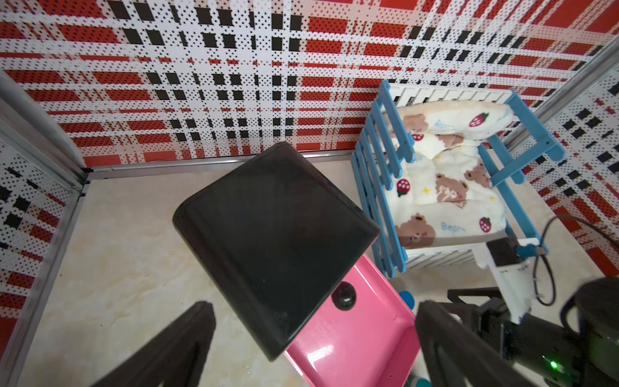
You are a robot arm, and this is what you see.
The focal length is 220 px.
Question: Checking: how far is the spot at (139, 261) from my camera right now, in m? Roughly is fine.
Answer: Roughly 0.39 m

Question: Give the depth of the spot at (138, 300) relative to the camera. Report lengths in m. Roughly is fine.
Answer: Roughly 0.36 m

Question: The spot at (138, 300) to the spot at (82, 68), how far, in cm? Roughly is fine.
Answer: Roughly 37 cm

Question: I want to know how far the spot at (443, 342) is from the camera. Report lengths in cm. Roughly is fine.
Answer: Roughly 8 cm

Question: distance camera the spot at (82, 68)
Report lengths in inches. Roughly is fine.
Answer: Roughly 14 in

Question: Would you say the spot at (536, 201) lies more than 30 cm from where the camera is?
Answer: Yes

